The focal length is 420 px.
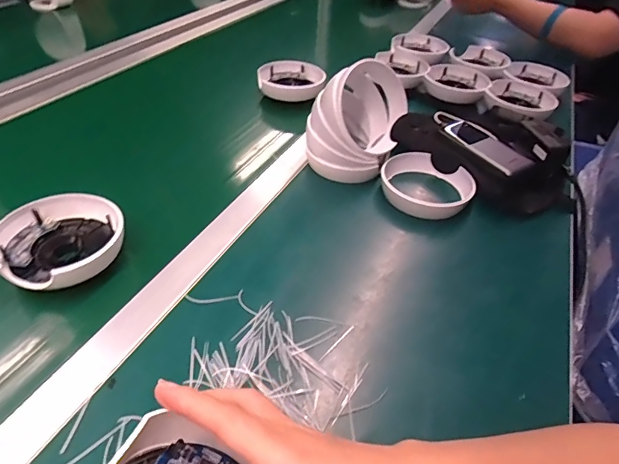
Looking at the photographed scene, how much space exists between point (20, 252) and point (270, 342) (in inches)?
10.29

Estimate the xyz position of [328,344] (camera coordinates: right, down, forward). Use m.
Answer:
(0.017, 0.101, 0.379)

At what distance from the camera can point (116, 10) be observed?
1818 millimetres

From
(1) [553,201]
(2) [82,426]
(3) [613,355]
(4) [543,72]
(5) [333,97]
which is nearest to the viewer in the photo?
(2) [82,426]

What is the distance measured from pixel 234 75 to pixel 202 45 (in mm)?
165

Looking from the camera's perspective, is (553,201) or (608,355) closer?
(608,355)

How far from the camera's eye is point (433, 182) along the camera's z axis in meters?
0.59

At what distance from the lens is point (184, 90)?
175.1cm

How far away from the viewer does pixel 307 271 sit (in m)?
0.44

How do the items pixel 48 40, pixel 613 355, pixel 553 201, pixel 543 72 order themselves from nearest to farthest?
pixel 613 355, pixel 553 201, pixel 543 72, pixel 48 40

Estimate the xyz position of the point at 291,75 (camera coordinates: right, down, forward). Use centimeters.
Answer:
(-3.2, -28.6, 77.4)

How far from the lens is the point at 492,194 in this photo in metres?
0.53

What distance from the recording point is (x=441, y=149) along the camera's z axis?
0.59 metres

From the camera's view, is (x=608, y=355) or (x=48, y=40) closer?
(x=608, y=355)

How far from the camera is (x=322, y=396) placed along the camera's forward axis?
0.34 meters

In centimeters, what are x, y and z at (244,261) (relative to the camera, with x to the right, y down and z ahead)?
(-6.9, 3.1, 45.1)

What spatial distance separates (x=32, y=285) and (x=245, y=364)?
0.21 m

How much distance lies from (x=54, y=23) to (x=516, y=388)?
1312 millimetres

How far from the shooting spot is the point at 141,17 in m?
1.82

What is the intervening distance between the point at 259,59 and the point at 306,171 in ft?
3.98

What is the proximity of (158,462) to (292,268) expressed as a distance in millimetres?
238

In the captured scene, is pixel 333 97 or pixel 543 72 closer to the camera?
pixel 333 97

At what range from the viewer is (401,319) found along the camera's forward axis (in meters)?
0.41
